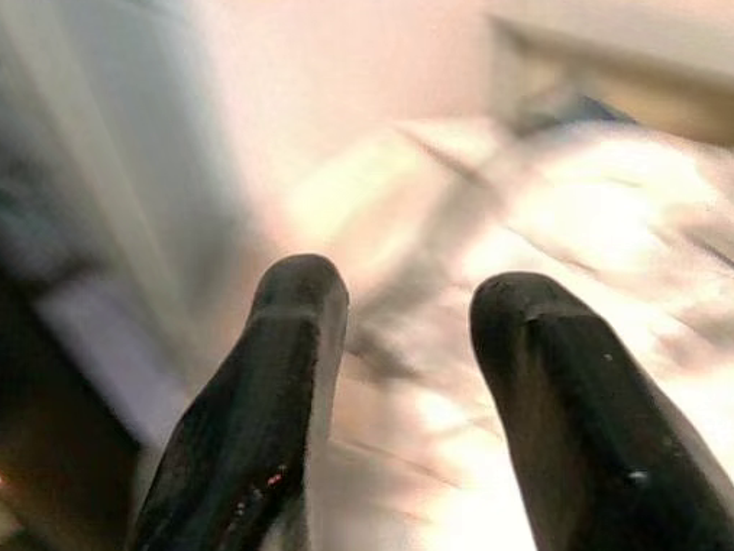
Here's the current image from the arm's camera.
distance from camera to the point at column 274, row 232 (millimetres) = 283
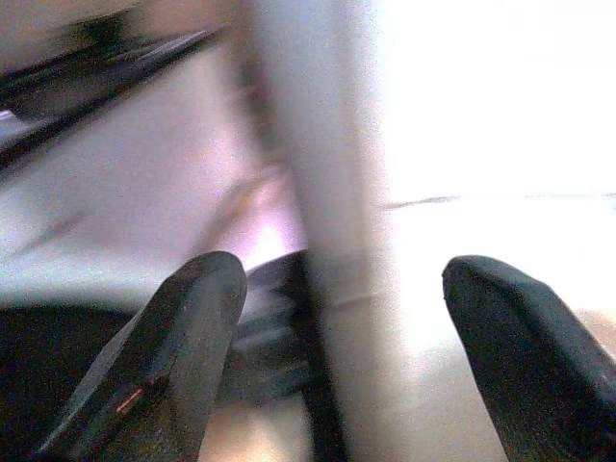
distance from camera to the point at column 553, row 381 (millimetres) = 61
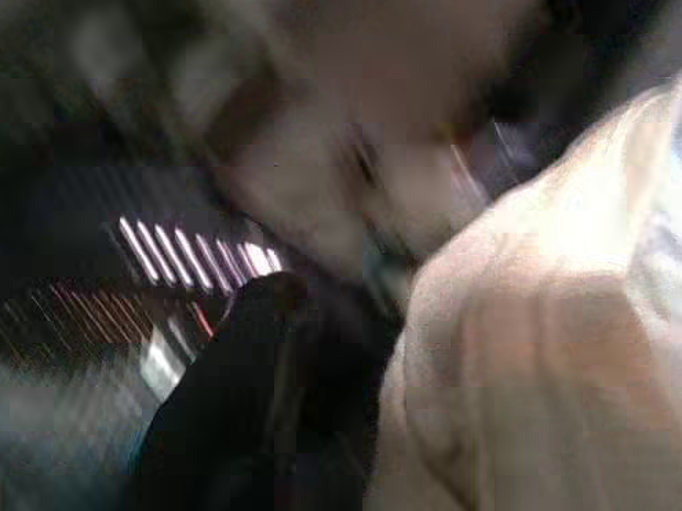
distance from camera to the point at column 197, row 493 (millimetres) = 56
